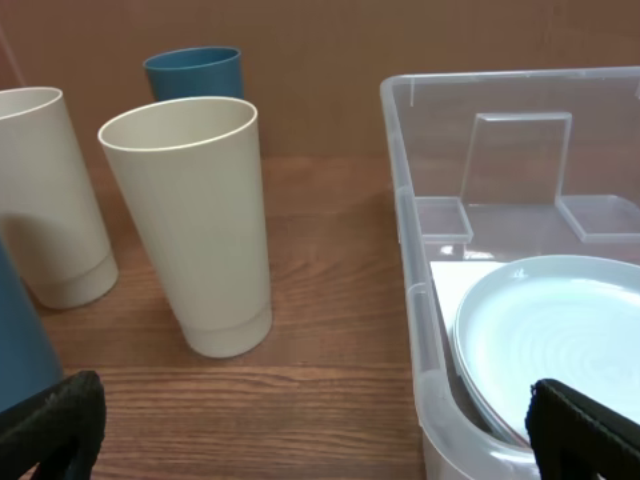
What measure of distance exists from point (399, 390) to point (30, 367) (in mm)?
225

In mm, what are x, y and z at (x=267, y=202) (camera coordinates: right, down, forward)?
(-62, -44, 508)

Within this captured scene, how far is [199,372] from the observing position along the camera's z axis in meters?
0.30

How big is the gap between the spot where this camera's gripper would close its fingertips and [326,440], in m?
0.18

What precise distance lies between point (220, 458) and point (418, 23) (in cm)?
49.6

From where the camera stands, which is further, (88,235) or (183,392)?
(88,235)

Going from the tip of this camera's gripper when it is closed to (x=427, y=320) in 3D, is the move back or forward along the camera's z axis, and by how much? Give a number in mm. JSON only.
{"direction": "forward", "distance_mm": 70}

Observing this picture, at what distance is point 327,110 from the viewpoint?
1.892 feet

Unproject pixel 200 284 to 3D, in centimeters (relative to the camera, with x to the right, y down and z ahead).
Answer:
(-7.4, 2.8, 26.9)

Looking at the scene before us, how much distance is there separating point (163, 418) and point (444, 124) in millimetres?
355

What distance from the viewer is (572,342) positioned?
288mm

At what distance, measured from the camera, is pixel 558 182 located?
446mm

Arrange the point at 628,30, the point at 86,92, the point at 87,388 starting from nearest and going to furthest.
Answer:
the point at 87,388, the point at 628,30, the point at 86,92

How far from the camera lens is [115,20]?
20.70 inches

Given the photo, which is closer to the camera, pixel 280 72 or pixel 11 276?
pixel 11 276

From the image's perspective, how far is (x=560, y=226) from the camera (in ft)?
1.40

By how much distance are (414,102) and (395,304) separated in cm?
20.1

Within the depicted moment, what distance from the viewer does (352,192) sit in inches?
20.19

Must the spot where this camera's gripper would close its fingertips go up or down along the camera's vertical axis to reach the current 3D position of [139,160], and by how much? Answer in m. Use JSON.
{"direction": "up", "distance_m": 0.074}

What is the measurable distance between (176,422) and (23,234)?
0.18 m

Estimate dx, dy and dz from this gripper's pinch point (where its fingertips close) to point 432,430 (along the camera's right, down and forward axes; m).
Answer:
(0.036, 0.025, 0.038)

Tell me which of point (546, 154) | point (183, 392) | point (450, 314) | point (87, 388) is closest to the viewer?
point (87, 388)

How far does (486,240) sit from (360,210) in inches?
5.36

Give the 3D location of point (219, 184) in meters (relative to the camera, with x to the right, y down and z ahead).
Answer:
(-0.054, -0.030, 0.233)

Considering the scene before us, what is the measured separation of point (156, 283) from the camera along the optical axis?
0.39 metres

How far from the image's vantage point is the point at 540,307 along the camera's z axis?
31.1 cm

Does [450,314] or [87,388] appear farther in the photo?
[450,314]
